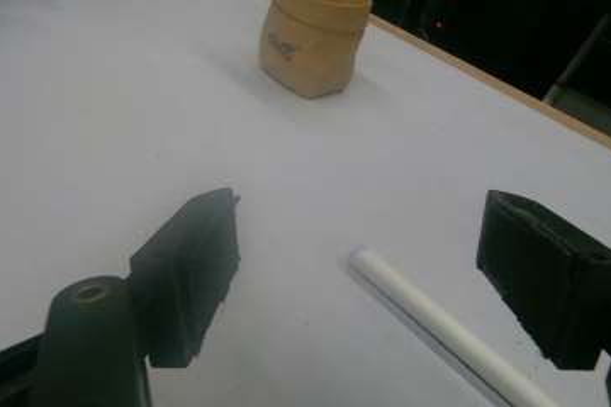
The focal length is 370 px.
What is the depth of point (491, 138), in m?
0.34
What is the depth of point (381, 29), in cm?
48.5
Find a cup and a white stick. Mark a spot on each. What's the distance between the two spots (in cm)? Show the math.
Cup: at (313, 44), depth ≈ 27.8 cm
White stick: at (443, 333), depth ≈ 17.2 cm
Gap in the image plane ≈ 19.2 cm
Depth gap = 27.8 − 17.2 = 10.6 cm
Distance = √(gap in the image plane² + depth gap²) = √(19.2² + 10.6²) = 21.9 cm
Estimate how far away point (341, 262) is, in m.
0.19
